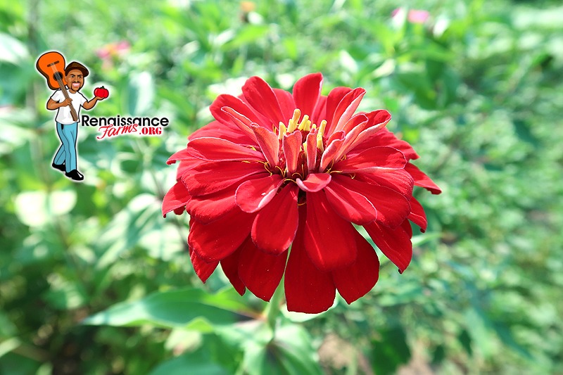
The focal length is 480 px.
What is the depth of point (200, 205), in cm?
14.6
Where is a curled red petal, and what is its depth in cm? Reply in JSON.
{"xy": [307, 279], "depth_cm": 14.7}
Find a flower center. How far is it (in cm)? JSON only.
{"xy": [299, 147], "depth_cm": 15.5}
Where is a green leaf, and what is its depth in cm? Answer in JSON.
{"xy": [174, 309], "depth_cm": 20.6}
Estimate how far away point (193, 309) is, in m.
0.209
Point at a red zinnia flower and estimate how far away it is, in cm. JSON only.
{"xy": [298, 193], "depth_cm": 15.6}
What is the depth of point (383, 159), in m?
0.158
